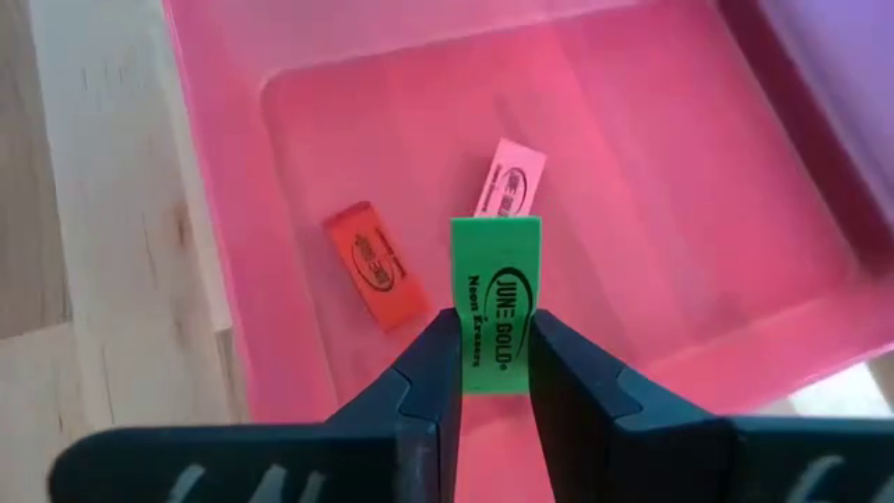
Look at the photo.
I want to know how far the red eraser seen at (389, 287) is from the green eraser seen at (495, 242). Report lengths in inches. 3.3
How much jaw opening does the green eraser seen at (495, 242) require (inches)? 0.7
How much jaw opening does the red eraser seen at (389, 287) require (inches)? 0.8
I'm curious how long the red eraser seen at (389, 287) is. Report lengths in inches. 1.9
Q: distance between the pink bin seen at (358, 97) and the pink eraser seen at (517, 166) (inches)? 3.0
